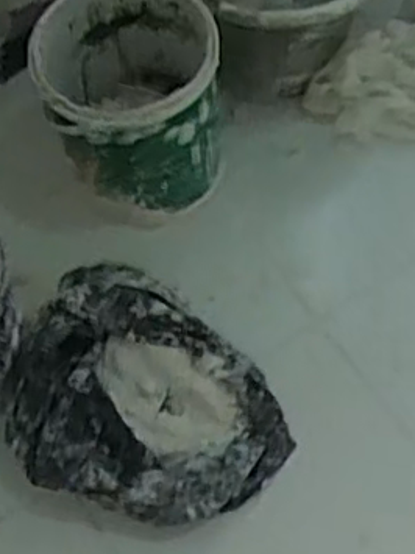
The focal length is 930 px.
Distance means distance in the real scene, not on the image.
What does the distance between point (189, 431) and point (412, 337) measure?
0.914 ft

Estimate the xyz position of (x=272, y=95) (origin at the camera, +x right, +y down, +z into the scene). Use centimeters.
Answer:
(7.6, -20.9, 109.7)

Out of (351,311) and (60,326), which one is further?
(351,311)

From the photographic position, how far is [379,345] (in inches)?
40.02

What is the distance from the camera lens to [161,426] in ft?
3.07

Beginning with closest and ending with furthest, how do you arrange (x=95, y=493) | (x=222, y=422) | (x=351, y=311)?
1. (x=95, y=493)
2. (x=222, y=422)
3. (x=351, y=311)

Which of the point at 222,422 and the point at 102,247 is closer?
the point at 222,422

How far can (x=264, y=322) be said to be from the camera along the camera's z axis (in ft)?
3.26

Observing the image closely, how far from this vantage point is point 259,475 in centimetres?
89.2

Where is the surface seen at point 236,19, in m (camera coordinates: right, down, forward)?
(0.031, -0.270, 1.005)

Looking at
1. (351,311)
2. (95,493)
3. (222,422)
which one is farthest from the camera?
(351,311)

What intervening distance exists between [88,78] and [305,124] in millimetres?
254

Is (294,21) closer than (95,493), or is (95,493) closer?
(95,493)

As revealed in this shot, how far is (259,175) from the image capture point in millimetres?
1075

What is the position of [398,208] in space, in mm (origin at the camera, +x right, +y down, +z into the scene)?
(219, -78, 1063)

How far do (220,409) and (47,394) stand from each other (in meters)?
0.17

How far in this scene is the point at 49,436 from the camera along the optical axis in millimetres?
858

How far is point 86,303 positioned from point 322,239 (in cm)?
28.7

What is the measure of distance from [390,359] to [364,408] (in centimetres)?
8.5

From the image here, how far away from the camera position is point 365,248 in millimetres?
1054

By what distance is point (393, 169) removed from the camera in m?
1.07

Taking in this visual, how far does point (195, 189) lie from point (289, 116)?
160 mm

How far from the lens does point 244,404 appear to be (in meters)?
0.92
